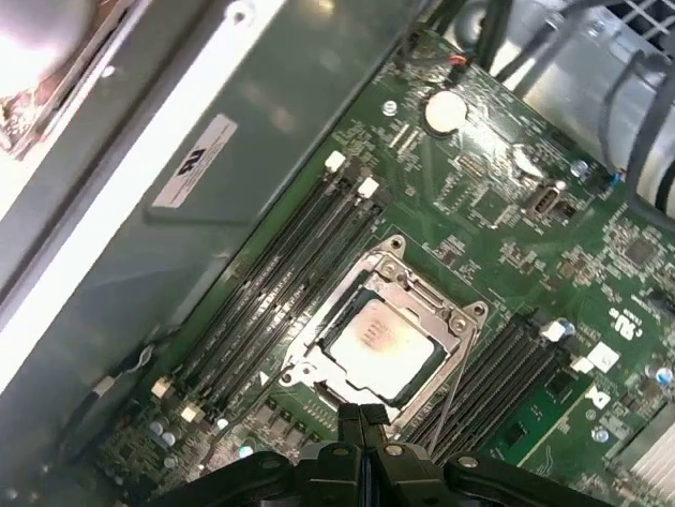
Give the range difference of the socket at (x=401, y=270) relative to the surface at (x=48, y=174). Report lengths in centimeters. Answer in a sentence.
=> Relative to the surface at (x=48, y=174), the socket at (x=401, y=270) is further back by 14.4 centimeters.
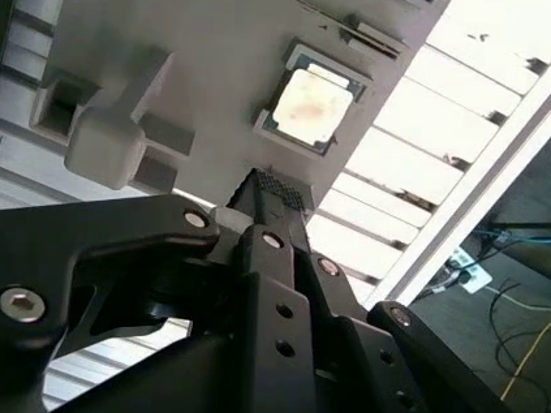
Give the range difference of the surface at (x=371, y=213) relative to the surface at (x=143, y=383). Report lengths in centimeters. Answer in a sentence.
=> Relative to the surface at (x=143, y=383), the surface at (x=371, y=213) is further back by 33.8 centimeters.
